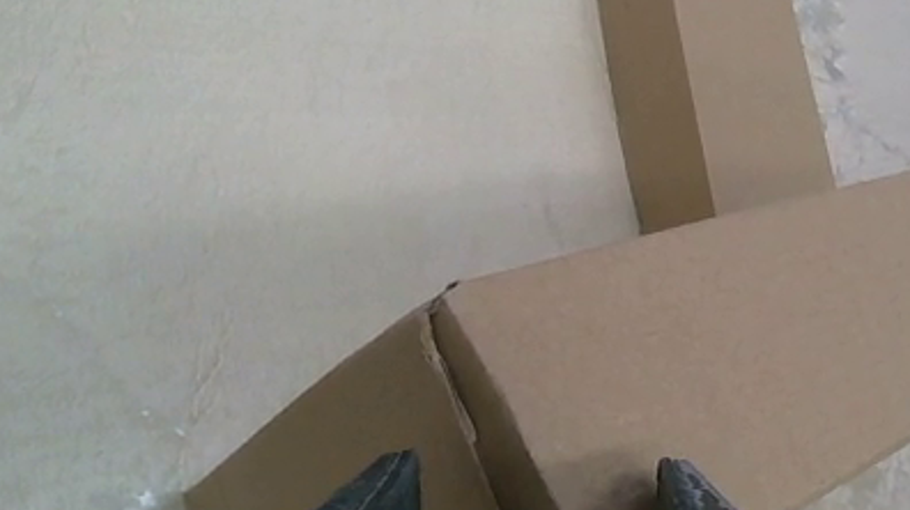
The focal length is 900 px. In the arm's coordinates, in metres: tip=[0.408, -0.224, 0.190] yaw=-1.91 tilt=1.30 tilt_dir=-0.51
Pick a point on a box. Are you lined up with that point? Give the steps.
Box: pixel (704, 53)
Where the gripper would land, going straight down: (535, 479)
Offset right in the picture ≈ 0.162 m
Offset up in the picture ≈ 0.256 m
Picture right, in the arm's axes = (cos(yaw), sin(yaw)) = (cos(-1.91), sin(-1.91)) = (-0.333, -0.943)
Picture up, in the arm's axes = (-sin(yaw), cos(yaw)) = (0.943, -0.333)
Move = offset right * picture right + offset up * picture up = 0.162 * (-0.333, -0.943) + 0.256 * (0.943, -0.333) = (0.187, -0.238) m
Target = tip + move = (0.408, -0.224) + (0.187, -0.238) = (0.595, -0.462) m
Distance to move = sqrt(0.187^2 + (-0.238)^2) = 0.303 m
Lined up (within 0.02 m)? 0.303 >= 0.02, so no
